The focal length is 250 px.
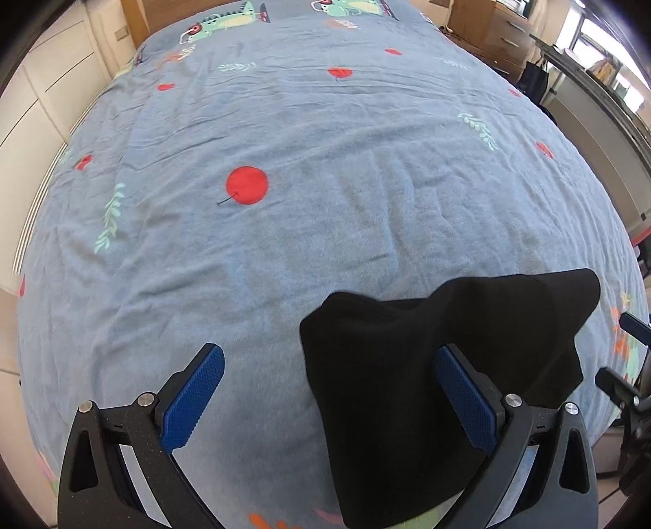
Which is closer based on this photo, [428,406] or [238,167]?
[428,406]

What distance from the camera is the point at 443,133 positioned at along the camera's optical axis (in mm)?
277

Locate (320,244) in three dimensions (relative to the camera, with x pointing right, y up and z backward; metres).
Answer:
(-0.005, 0.024, -0.213)

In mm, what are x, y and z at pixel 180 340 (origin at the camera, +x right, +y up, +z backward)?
(-121, -56, -178)

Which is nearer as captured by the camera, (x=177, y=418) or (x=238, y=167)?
(x=177, y=418)

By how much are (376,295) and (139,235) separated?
249mm

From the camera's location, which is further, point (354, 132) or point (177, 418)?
point (354, 132)

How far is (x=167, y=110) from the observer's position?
0.299m

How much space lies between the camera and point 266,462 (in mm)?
146

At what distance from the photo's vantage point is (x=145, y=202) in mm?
228

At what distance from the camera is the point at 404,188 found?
23.6cm

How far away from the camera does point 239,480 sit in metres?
0.137

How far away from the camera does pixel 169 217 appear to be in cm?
22.0

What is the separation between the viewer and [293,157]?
24.9 centimetres

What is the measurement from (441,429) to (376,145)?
27.8 centimetres

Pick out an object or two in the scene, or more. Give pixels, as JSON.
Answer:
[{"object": "pants", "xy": [407, 386]}]

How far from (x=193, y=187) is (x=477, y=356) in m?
0.291

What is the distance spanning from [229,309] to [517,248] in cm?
29.3
